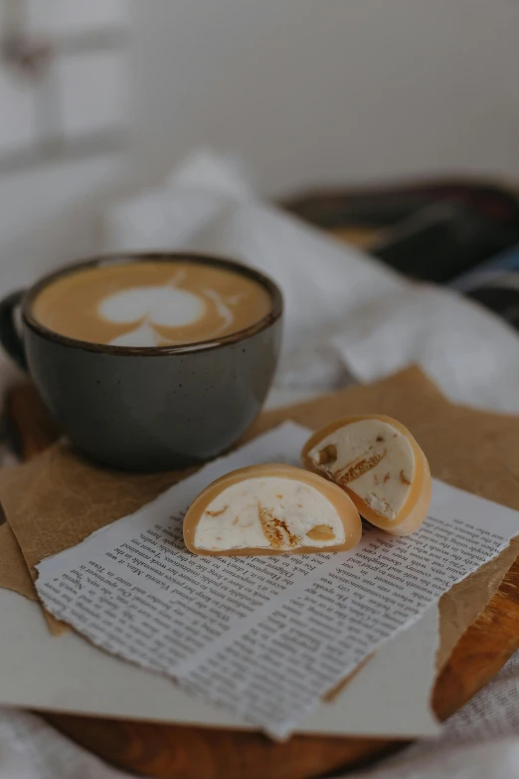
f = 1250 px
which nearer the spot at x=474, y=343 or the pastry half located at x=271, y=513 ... The pastry half located at x=271, y=513.
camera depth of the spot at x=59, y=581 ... 0.37 m.
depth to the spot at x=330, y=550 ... 0.38 m.
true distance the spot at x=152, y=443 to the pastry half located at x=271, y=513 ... 0.06 m.
